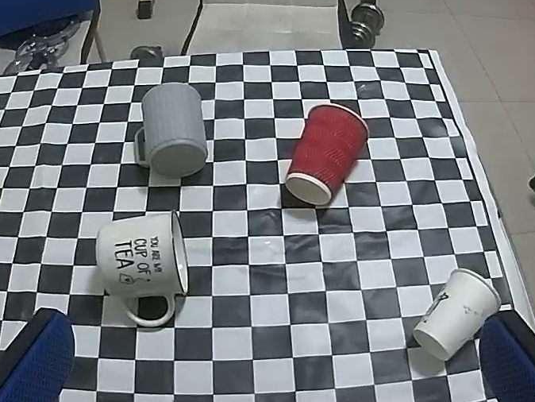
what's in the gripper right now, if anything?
Nothing, it's open and empty.
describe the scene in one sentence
A grey mug, a white mug with black lettering, a red cup and a white paper cup sit on a black and white checkered tabletop, with blue gripper fingers at the bottom corners.
What would you say the width of the red paper cup at (x=326, y=151) is? Measure in millimeters. Leave out the unit.
80
